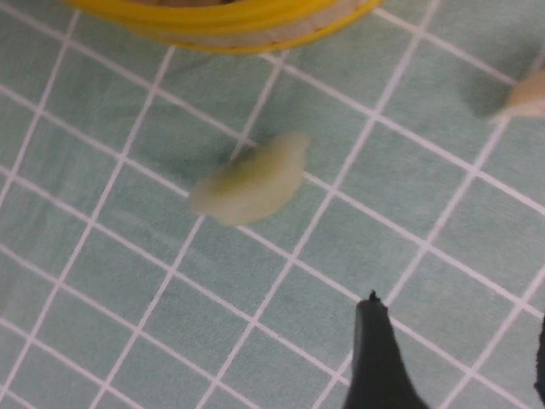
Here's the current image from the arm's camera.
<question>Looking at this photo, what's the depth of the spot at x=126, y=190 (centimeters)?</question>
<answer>25.8 cm from the camera.</answer>
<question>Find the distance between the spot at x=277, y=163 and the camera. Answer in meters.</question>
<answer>It's about 0.224 m away.</answer>
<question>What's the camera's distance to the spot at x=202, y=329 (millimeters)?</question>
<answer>Somewhere near 262 mm.</answer>
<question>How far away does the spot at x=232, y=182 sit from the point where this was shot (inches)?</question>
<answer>Depth: 8.9 in.</answer>
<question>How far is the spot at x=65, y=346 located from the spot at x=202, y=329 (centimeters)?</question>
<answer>I get 8.0 cm.</answer>
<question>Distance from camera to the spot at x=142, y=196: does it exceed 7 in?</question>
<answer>Yes</answer>
